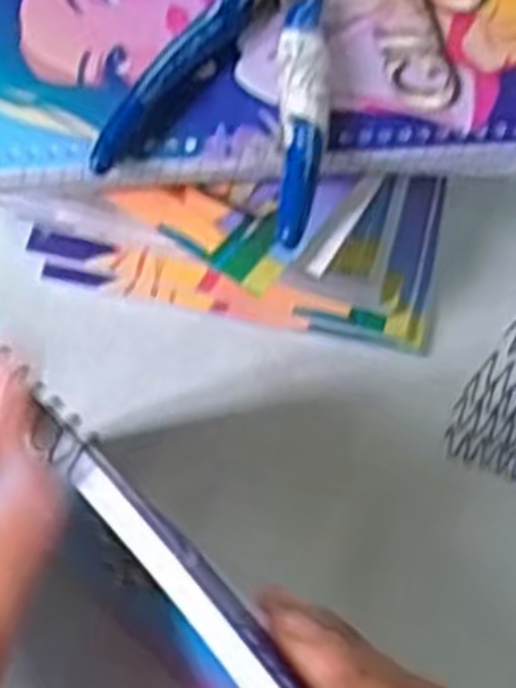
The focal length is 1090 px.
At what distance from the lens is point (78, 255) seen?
42.1 centimetres

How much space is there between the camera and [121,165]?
36.2cm

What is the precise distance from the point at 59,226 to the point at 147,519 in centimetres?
20.2

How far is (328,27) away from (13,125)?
112mm

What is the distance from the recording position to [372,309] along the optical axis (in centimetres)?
41.1

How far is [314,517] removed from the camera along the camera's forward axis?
0.391 metres

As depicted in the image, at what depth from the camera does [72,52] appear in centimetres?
38.2

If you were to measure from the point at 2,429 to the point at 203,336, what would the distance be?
18.6cm

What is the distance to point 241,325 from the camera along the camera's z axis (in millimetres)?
420

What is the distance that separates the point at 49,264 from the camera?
42.5 centimetres

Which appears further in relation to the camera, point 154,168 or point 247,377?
point 247,377

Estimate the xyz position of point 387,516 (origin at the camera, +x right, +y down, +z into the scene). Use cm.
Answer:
(4.7, 6.3, 39.5)

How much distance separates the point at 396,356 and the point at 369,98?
3.72 inches

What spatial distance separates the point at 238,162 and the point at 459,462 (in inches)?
5.21

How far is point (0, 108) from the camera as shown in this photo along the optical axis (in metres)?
0.370

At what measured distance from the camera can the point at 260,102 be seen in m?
0.377

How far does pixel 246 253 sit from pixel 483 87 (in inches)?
3.79

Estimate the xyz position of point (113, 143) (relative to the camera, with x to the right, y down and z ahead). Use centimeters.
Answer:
(-4.6, -6.2, 35.9)

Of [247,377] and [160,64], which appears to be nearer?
[160,64]

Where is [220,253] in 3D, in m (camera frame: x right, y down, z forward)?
(-0.012, -0.029, 0.372)
